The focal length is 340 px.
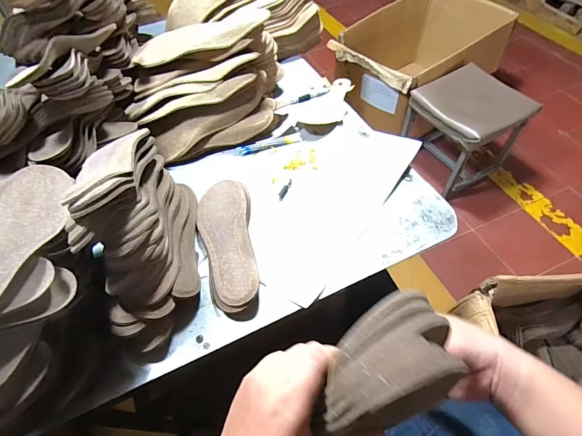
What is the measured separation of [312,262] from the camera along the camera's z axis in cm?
54.6

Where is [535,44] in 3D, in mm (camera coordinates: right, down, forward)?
(1204, -860, 1713)

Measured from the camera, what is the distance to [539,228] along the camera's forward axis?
3.607 feet

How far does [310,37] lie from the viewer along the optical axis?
2.959 ft

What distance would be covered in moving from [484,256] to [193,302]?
2.970ft

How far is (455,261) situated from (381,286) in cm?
36.4

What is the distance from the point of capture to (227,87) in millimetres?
640

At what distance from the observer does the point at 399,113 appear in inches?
45.53

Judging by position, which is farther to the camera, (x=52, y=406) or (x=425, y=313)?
(x=52, y=406)

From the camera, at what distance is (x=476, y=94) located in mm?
1054

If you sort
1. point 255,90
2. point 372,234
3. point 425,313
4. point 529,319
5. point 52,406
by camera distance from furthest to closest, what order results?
point 529,319, point 255,90, point 372,234, point 52,406, point 425,313

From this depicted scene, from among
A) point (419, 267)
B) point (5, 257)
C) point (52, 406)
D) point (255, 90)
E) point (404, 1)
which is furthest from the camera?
point (404, 1)

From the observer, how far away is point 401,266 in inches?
41.72

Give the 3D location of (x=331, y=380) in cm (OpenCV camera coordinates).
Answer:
(3.4, 13.8, 28.9)

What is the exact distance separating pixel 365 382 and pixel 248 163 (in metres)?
0.49

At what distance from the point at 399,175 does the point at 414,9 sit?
1.13 m

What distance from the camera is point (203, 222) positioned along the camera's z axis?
22.29 inches

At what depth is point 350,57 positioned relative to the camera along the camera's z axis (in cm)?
114.6

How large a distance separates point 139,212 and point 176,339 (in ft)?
0.62

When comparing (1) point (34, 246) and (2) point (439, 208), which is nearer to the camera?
(1) point (34, 246)

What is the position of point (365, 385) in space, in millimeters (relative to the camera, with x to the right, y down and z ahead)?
(56, 128, 261)

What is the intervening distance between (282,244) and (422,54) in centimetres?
143.7

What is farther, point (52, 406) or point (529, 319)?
point (529, 319)
